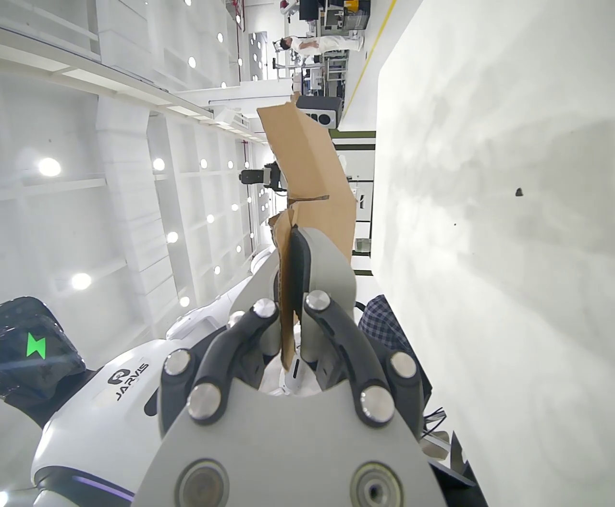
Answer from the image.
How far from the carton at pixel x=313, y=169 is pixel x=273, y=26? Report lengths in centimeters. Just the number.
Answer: 774.5
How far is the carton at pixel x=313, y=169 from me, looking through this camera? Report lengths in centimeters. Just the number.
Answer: 13.7
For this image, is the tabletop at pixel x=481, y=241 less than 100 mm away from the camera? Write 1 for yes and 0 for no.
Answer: 0
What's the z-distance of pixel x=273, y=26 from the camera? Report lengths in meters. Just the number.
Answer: 5.579
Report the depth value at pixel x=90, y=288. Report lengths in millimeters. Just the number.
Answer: 3536
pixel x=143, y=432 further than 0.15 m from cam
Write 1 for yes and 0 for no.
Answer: 1
